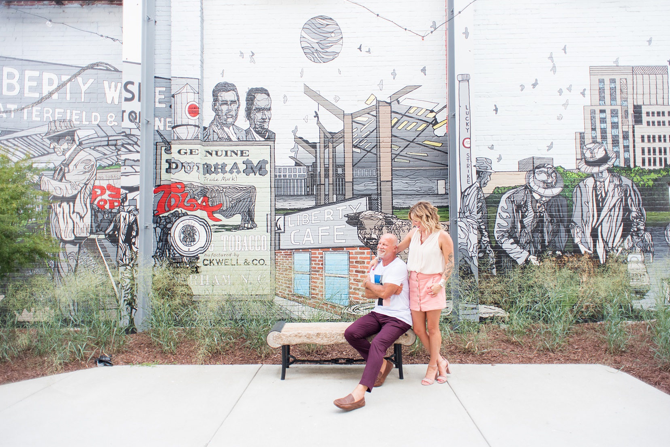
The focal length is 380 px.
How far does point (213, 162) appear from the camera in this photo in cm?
606

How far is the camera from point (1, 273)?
4.60m

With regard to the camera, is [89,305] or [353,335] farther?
[89,305]

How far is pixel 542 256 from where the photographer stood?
231 inches

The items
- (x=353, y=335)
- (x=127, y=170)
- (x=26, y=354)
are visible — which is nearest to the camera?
(x=353, y=335)

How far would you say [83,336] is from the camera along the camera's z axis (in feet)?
14.3

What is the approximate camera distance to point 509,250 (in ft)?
19.3

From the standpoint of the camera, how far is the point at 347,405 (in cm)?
303

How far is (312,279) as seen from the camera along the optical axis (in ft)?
19.6

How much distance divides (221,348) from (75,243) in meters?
3.39

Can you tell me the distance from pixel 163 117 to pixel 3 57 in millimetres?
2877

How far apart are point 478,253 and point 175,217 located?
15.6ft

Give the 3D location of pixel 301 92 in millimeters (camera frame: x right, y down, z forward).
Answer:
(-535, -2094, 6067)

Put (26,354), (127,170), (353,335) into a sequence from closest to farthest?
(353,335)
(26,354)
(127,170)

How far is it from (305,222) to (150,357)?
111 inches

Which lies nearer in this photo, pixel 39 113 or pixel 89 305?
pixel 89 305

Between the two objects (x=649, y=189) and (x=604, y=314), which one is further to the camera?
(x=649, y=189)

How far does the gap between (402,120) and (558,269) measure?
3.30 metres

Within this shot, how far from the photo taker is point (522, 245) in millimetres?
5878

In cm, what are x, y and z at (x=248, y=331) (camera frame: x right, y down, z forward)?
(-103, 129, 455)

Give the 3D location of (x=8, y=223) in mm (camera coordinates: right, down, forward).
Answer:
(-3679, 2, 4308)

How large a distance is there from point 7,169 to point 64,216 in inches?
67.8

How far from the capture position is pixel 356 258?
19.7ft
